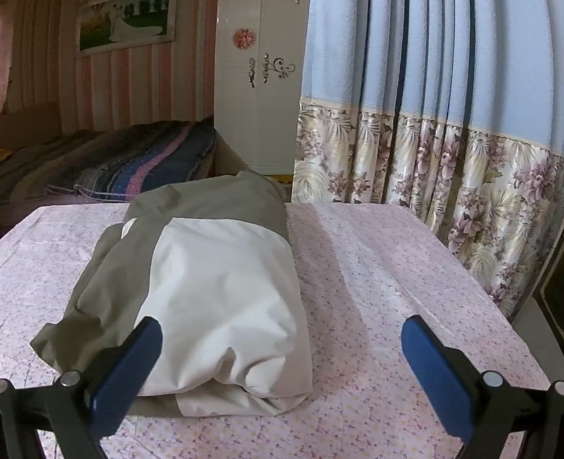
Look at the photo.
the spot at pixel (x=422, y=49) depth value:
0.519 m.
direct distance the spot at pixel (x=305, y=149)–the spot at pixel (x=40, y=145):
3.002 m.
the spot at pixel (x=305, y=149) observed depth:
0.702 m.
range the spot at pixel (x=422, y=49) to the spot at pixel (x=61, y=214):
0.943 m.
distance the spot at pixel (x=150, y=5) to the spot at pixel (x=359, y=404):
3.618 m.
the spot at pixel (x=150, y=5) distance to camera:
2.245 m.
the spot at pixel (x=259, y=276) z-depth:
0.262 m.
